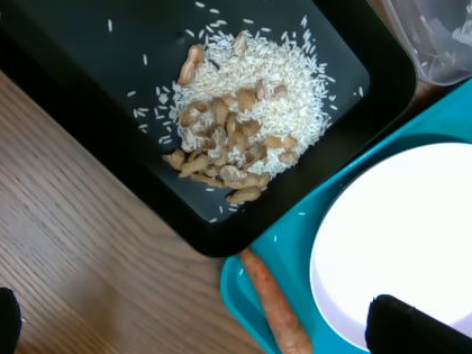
Question: If this image were projected onto a see-through screen, is the black tray at <32, 19> on the left or right for viewers on the projector's side? Return JSON.
Answer: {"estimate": "left"}

Question: Would turning the camera left swing it away from or toward the white bowl at <434, 235>? Return JSON.
Answer: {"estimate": "away from"}

